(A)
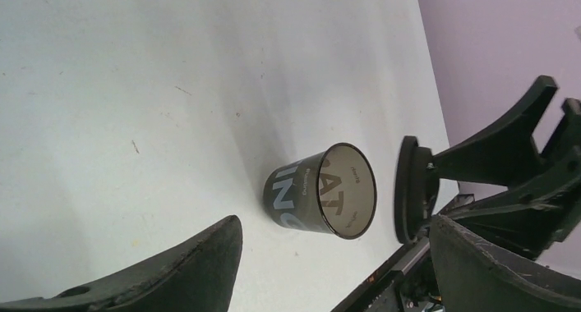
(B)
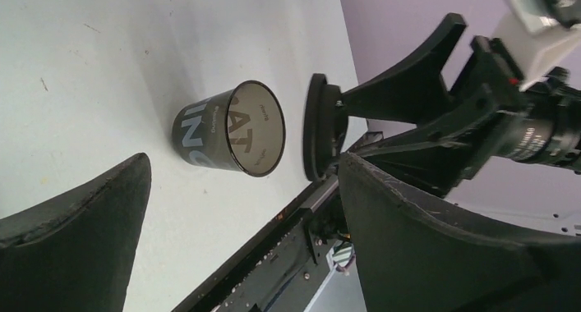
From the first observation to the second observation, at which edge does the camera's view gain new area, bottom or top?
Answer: Bottom
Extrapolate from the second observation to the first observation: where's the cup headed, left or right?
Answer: Right
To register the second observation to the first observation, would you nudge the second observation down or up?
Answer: Down
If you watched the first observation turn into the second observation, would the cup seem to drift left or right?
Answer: Left
